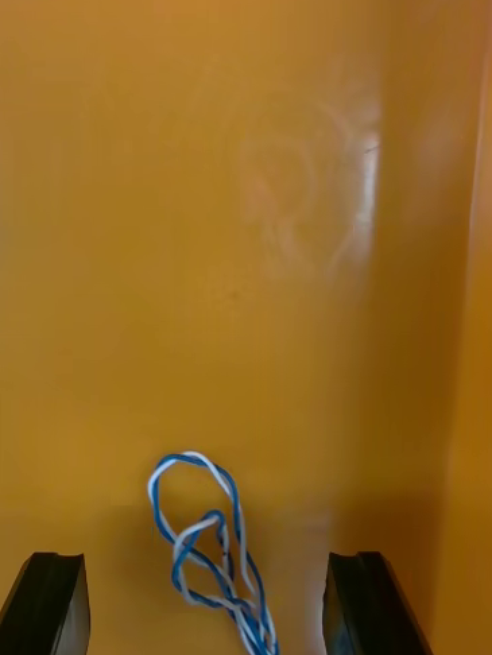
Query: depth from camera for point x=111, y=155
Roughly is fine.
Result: 11 centimetres
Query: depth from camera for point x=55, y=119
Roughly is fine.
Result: 11 centimetres
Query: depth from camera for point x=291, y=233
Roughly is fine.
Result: 12 centimetres
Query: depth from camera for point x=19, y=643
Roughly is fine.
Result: 8 centimetres
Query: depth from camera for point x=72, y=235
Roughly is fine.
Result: 11 centimetres
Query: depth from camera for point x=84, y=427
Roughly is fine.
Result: 12 centimetres
